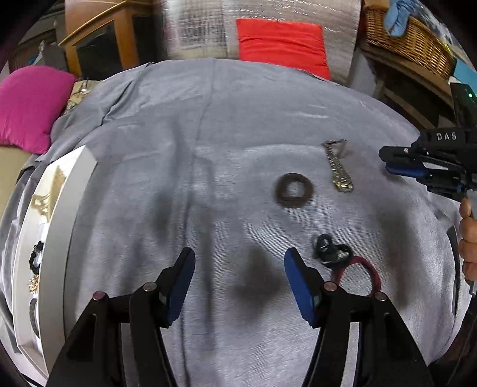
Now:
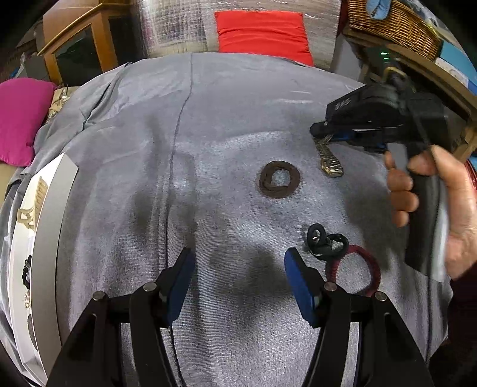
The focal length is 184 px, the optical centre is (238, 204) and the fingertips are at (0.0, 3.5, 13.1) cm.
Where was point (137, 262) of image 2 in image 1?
[155, 257]
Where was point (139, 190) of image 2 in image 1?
[159, 189]
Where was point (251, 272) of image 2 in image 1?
[262, 274]
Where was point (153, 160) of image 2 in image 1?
[174, 162]
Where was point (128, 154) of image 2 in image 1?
[149, 153]
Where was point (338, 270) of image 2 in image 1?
[342, 278]
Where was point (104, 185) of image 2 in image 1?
[124, 181]
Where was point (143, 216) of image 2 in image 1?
[163, 215]
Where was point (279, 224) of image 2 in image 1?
[291, 232]
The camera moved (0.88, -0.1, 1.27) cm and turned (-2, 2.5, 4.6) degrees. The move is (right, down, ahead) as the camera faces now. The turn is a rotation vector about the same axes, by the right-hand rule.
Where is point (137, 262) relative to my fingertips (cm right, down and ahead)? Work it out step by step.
Same point in image 1: (155, 257)
Lens distortion: too large to triangulate
Depth by eye: about 13.6 cm
Right of the camera: about -8.7 cm
Down from the camera: about 5.0 cm
From the fingertips = (right, down, depth) - fingertips = (-8.7, 5.0, 13.6) - (0.0, 3.5, 13.1) = (-8.7, 1.5, 0.5) cm
Between the fingers? no
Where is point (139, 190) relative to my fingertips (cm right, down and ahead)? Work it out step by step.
Same point in image 1: (159, 189)
Lens distortion: too large to triangulate
Depth by eye: about 17.7 cm
Right of the camera: about -10.6 cm
Down from the camera: about -1.5 cm
From the fingertips = (right, down, depth) - fingertips = (-10.6, -1.5, 17.7) - (0.0, 3.5, 13.1) = (-10.6, -5.0, 4.6) cm
Between the fingers? no
